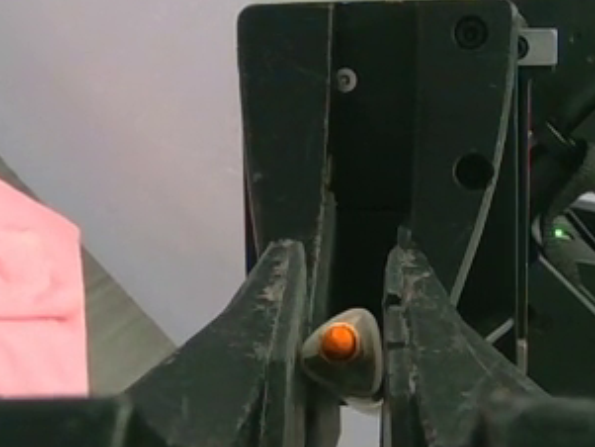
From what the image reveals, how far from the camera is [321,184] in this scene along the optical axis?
0.597 ft

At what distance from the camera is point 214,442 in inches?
2.82

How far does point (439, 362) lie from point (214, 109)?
0.64 m

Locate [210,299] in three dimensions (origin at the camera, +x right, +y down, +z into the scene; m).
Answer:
(-0.073, 0.064, 0.744)

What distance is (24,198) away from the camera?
0.69 metres

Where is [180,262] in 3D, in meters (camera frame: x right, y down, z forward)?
(-0.098, 0.032, 0.744)

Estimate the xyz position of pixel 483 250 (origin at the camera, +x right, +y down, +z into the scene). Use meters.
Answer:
(0.044, 0.006, 0.200)

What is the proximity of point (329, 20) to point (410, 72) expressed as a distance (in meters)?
0.02

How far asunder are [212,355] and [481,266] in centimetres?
11.6

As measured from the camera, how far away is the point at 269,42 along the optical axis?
192 mm

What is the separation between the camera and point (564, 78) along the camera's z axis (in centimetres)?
27.5

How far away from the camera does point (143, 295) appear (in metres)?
0.75

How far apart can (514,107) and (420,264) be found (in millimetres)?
78

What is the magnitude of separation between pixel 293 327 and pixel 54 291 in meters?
0.53

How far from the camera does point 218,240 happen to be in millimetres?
736

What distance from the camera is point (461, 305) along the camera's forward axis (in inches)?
7.85

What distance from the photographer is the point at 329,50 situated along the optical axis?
190mm

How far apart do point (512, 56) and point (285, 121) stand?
0.171 feet
